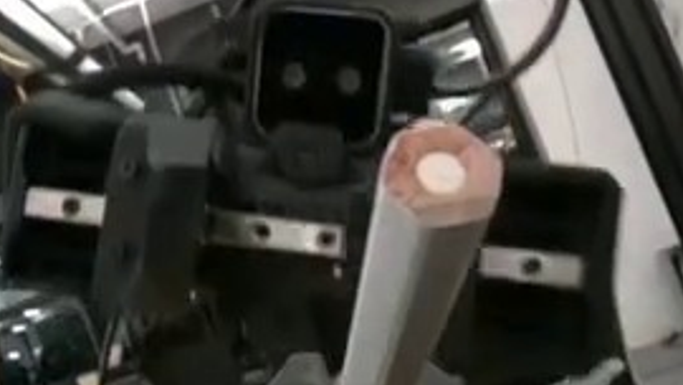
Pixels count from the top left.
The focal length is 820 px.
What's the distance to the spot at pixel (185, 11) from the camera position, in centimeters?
477.3 cm
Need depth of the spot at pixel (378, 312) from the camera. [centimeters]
7.1 cm
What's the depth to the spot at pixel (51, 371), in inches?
183.4 in
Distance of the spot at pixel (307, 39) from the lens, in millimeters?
269 mm
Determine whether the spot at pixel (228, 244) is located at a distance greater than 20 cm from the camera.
Yes
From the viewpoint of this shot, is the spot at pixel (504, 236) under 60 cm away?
Yes
